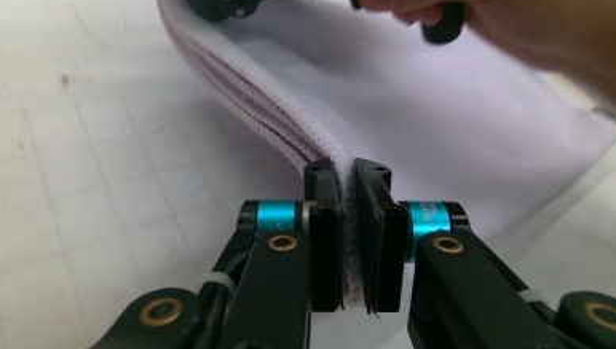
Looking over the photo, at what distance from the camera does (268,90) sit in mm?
102

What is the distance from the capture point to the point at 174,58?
0.205m

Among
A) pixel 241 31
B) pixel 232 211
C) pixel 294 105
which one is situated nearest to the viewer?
pixel 294 105

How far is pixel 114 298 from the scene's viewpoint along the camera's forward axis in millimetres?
122

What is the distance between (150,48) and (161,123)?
0.060m

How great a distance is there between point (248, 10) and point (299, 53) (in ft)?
0.226

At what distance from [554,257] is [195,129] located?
23.1cm

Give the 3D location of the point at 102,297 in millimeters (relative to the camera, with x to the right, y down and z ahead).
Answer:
(-71, 43, 121)

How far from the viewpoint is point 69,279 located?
0.395 feet

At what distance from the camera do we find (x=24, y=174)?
13.6 cm

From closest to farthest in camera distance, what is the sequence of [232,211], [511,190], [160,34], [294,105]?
[294,105] < [232,211] < [160,34] < [511,190]

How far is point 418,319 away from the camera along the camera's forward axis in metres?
0.076

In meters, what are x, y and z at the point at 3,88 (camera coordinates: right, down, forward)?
(-0.136, -0.039, 0.155)

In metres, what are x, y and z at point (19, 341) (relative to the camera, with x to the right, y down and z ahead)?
(-0.088, 0.051, 0.107)

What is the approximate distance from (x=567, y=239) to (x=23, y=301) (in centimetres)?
29.4

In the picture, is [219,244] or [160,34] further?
[160,34]

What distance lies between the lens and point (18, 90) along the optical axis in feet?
0.515

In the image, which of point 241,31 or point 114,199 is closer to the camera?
point 114,199

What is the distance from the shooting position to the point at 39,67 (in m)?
0.168

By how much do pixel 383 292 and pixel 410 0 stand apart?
0.131 metres

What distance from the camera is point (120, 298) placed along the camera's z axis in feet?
0.402

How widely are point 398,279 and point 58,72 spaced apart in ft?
0.608

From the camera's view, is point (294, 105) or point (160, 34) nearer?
point (294, 105)
